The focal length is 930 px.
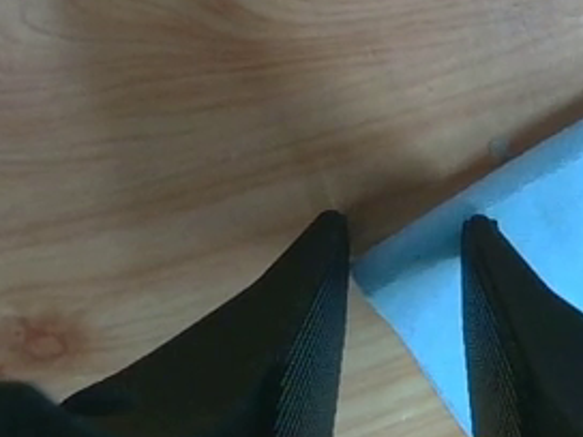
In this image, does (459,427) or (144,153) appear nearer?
(144,153)

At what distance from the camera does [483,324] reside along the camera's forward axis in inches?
3.80

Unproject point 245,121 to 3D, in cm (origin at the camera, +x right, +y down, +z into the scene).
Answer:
(-0.7, -1.5, 14.3)

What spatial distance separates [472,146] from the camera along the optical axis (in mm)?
149

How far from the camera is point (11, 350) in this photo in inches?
6.21

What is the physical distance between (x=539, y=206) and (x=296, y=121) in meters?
0.043

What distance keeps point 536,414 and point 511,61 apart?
84 mm

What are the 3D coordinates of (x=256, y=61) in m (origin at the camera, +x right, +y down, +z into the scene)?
(-0.005, -0.024, 0.138)

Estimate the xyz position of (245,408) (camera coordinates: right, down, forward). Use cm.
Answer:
(-0.3, 1.4, 7.4)

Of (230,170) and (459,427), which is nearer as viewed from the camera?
(230,170)

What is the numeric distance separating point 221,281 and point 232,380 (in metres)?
0.073

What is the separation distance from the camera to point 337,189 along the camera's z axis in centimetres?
15.0

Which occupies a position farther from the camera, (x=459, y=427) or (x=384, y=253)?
(x=459, y=427)

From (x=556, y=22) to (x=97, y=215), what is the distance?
77mm

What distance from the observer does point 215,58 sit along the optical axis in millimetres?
137

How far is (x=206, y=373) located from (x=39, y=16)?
6.8 centimetres

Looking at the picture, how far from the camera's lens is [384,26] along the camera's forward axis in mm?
137

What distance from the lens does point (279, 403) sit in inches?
3.05

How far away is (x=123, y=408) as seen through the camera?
0.075 metres

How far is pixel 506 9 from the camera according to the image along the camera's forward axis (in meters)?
0.138
